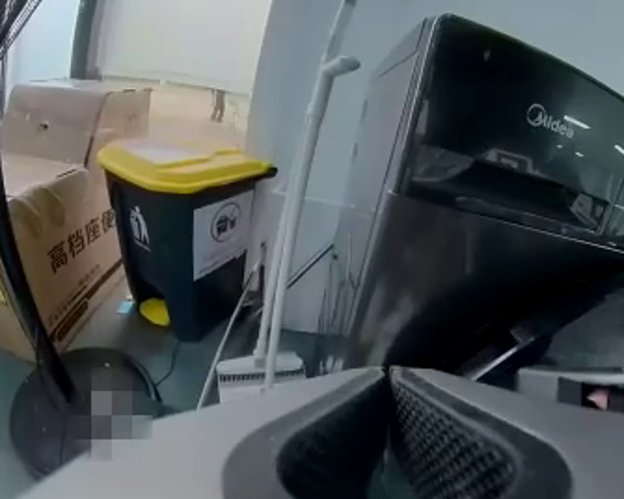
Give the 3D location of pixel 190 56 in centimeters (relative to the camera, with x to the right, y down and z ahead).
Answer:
(-57.9, -82.8, 110.1)

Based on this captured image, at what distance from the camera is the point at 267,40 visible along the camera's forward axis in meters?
0.767

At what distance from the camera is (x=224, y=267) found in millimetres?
936

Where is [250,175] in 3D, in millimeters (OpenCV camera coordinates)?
(-186, -215, 837)

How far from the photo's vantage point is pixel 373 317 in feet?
0.847

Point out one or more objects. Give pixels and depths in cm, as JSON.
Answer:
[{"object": "machine", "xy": [535, 196], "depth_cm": 17.5}]

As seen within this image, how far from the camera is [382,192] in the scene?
217mm

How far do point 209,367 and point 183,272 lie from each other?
1.022ft

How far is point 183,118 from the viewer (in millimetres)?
1233

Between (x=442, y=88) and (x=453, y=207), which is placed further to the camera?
(x=453, y=207)

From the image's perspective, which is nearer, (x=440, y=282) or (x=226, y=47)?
(x=440, y=282)

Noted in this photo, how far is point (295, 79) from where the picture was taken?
82.5 cm

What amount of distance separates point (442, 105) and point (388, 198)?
7.9 centimetres

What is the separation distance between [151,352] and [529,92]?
1128mm

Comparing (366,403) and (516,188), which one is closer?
(366,403)

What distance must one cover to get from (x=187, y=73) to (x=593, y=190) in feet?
4.830

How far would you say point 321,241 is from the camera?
872 millimetres

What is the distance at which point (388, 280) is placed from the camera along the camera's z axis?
0.777ft
